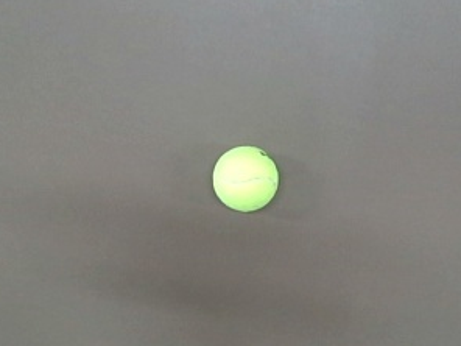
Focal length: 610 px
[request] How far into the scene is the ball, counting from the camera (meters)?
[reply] From where the picture was taken, the ball is about 0.593 m away.
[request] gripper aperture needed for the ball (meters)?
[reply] From the image, the width of the ball is estimated at 0.067 m.
